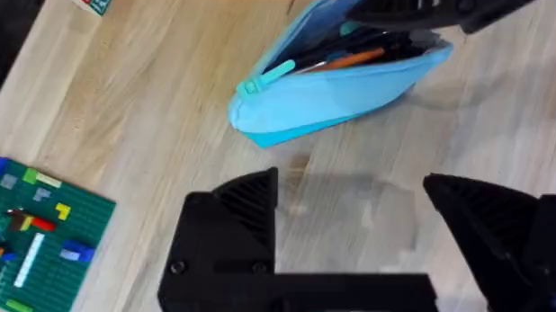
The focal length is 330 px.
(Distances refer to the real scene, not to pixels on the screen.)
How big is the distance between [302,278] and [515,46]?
1.365 ft

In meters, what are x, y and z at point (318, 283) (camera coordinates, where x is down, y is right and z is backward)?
(0.042, 0.013, -0.106)

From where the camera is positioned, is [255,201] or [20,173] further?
[20,173]

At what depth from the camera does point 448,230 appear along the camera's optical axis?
1.168 feet

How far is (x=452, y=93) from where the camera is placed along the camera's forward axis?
0.38 metres

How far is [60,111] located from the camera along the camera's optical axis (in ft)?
1.37

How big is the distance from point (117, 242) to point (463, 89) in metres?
0.44

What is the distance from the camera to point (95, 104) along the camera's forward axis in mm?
415

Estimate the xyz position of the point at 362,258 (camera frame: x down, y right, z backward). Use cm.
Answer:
(11.3, 9.3, -35.9)

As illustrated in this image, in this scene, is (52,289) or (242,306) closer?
(242,306)

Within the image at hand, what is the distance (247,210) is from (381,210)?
0.801 ft

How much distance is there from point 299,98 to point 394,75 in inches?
3.54

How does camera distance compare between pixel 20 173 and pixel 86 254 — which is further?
pixel 20 173

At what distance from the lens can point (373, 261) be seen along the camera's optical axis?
358 mm

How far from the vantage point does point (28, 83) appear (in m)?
0.43

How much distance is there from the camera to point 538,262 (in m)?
0.14

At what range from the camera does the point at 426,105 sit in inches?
14.95

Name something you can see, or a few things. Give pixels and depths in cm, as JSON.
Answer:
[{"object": "orange pen", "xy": [363, 57], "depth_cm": 35.4}, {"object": "bag", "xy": [335, 85], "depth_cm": 30.8}]
